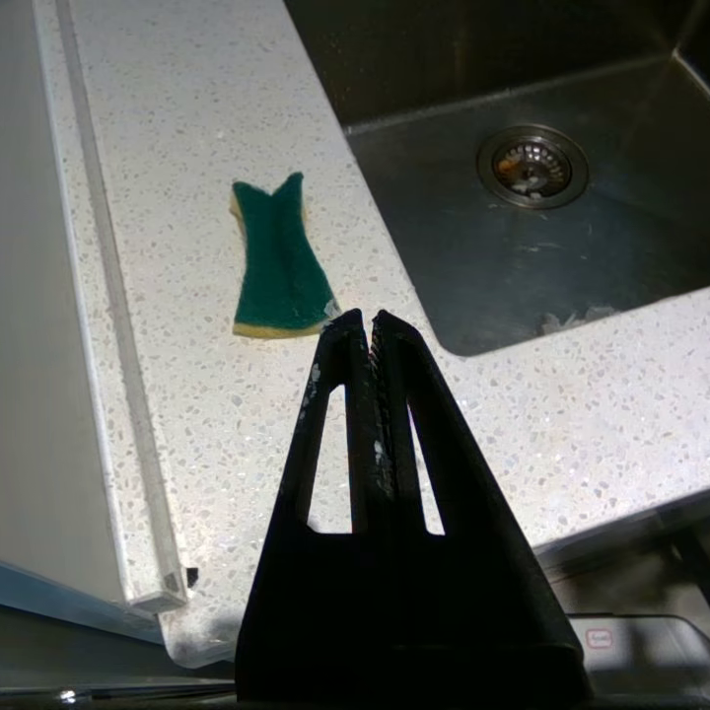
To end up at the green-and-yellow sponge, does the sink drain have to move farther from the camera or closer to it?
closer
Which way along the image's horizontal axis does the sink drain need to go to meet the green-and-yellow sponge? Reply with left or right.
left
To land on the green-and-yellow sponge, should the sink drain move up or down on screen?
down
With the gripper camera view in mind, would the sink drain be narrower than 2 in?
No.
